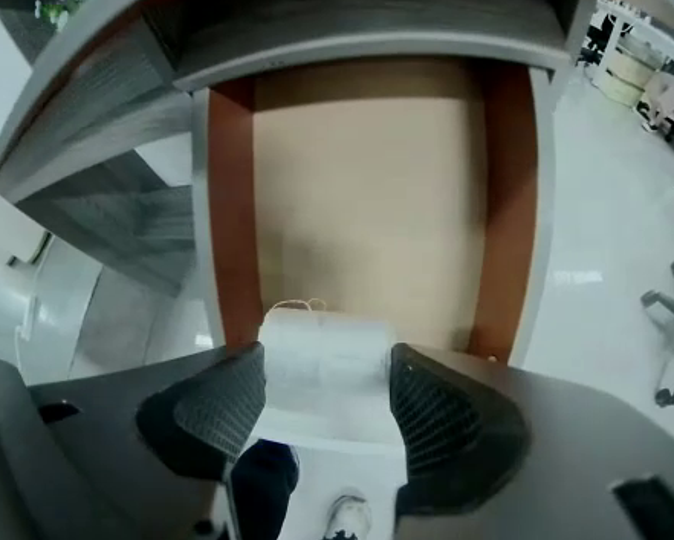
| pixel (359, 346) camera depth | 9.8cm |
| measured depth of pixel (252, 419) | 9.0cm |
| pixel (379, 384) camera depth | 9.8cm |
